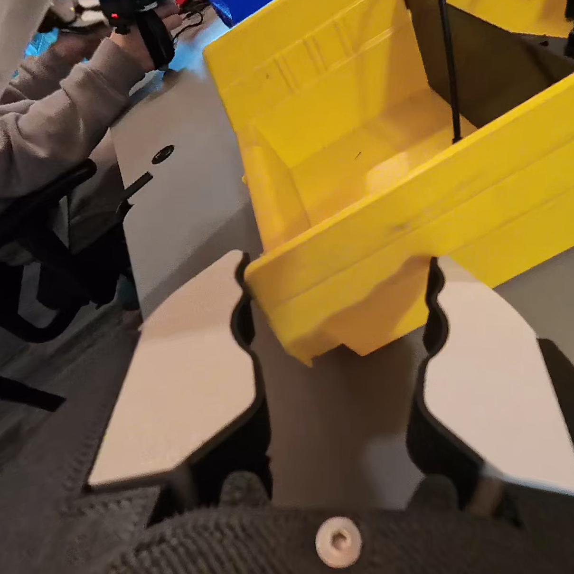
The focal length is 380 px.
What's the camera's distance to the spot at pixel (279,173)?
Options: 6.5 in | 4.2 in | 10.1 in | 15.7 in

10.1 in

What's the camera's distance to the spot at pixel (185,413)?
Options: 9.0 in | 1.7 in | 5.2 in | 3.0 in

3.0 in

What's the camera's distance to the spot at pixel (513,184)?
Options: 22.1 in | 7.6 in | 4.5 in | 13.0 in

4.5 in

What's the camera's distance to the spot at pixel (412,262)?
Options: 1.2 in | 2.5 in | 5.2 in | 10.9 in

5.2 in

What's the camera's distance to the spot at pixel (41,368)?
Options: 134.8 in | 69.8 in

69.8 in

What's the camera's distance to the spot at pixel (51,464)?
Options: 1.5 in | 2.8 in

2.8 in

